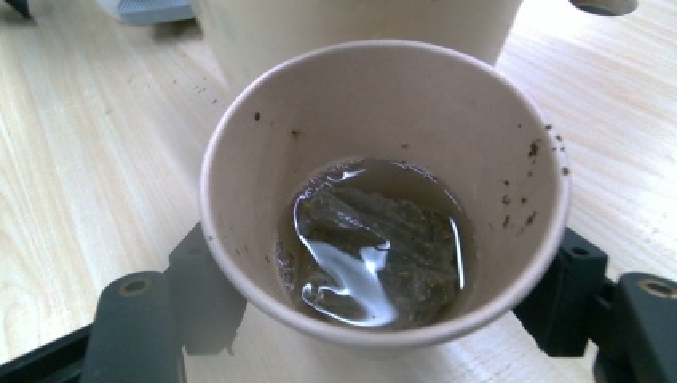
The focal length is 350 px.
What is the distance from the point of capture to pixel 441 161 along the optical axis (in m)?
0.106

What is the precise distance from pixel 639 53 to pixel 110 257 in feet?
1.168

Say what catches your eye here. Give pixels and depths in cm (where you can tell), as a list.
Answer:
- cup [382,120]: 10.6 cm
- soggy tea bag [374,240]

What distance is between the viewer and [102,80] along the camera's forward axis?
26.6cm

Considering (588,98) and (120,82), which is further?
(120,82)

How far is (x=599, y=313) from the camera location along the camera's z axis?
0.217 ft

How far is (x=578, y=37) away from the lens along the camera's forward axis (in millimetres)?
253

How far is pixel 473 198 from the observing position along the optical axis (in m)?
0.097

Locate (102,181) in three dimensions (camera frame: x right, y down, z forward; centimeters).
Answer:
(-14.2, -0.6, 20.8)

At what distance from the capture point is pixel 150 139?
22.5 cm

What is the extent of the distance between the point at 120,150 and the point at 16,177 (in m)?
0.063

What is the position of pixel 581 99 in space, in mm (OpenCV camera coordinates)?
(154, -58, 218)

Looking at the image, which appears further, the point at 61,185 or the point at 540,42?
the point at 540,42

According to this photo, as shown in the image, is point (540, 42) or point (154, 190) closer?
point (154, 190)

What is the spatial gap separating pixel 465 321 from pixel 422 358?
10.1cm

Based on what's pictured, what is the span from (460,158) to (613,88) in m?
0.198

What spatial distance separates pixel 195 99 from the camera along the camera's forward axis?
0.244 meters

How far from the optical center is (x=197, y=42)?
0.286 metres
